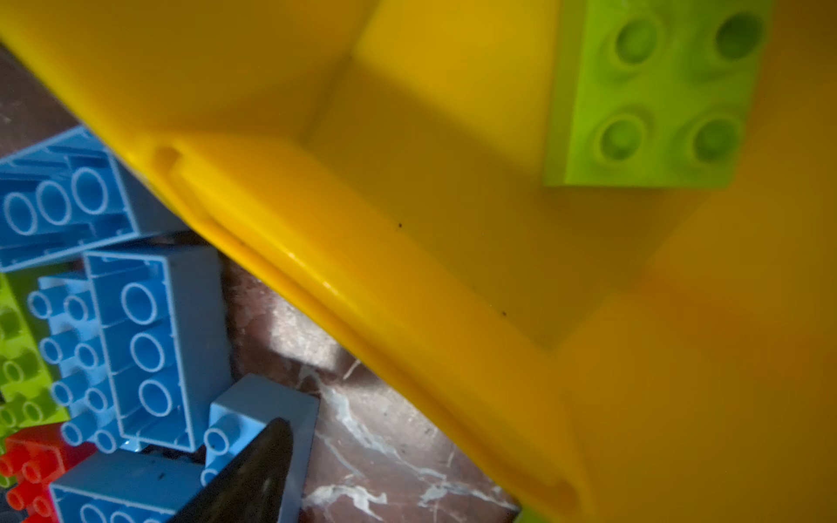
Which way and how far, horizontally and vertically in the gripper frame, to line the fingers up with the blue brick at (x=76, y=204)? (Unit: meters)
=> In the end effector's frame, pointing the fingers straight at the blue brick at (x=76, y=204) calls for a shift of 0.106 m to the left and 0.062 m up.
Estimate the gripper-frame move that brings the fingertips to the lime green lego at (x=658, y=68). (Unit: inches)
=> Using the gripper's own axes, the move from the fingertips to the lime green lego at (x=658, y=68) is 2.0 in to the right, 3.7 in up and 0.3 in forward.
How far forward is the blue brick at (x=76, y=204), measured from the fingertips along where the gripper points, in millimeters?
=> The blue brick at (x=76, y=204) lies ahead of the gripper tips, along the gripper axis, by 28 mm.
